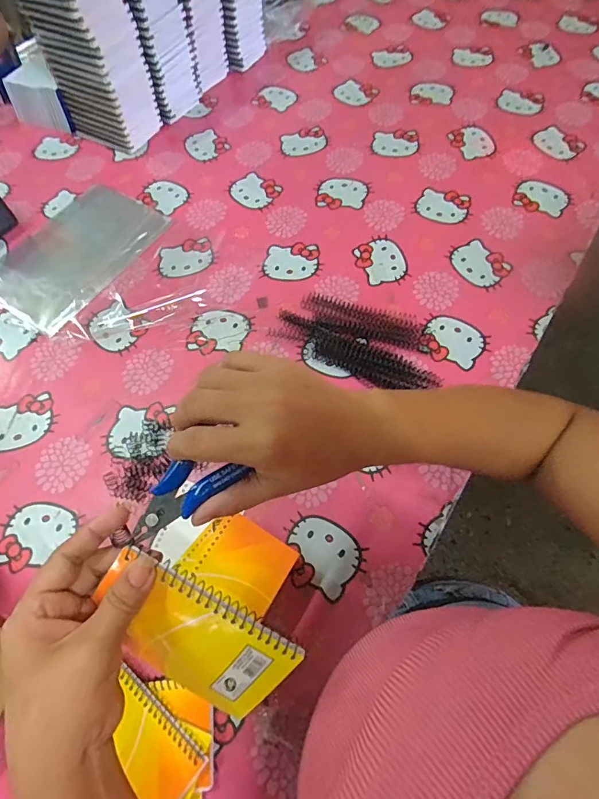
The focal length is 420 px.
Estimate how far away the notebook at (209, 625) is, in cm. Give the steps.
Edges: (103, 576), (278, 687)
Real size: about 13.3 cm
Apparent size = sqrt((278 - 103)^2 + (687 - 576)^2) = 207 px
Distance = focal length * real size / apparent size = 420 * 13.3 / 207 = 27.0 cm
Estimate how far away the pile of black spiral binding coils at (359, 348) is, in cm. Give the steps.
Edges: (279, 313), (439, 386)
Real size: about 22.8 cm
Apparent size = sqrt((439 - 279)^2 + (386 - 313)^2) = 176 px
Distance = focal length * real size / apparent size = 420 * 22.8 / 176 = 54.4 cm
